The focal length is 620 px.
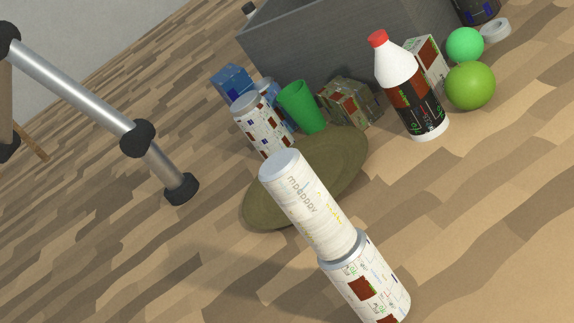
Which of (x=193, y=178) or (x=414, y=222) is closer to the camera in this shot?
(x=414, y=222)

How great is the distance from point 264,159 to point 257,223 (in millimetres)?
219

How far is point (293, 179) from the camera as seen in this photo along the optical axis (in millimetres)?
646

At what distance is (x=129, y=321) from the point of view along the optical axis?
1.11 metres

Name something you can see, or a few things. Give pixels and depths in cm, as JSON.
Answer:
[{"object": "can", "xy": [368, 283], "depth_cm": 70.9}, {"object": "ball", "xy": [464, 45], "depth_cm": 108.6}, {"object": "bottle", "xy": [407, 89], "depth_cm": 96.4}]

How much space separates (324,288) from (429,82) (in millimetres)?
426

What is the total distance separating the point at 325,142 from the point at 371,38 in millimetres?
287

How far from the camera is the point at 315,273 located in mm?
913

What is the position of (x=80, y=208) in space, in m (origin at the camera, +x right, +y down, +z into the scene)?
(-0.576, 0.131, 1.732)

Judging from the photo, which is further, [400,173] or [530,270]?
[400,173]

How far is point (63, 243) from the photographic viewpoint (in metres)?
1.59

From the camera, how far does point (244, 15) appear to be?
2.38m

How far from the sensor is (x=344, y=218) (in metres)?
0.70

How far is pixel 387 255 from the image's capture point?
2.801 feet

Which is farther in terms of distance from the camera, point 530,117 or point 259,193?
point 259,193

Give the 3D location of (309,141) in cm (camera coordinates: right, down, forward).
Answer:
(4.4, -4.0, 122.3)

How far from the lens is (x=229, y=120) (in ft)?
5.26

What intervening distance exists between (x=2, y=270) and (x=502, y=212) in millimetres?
1413
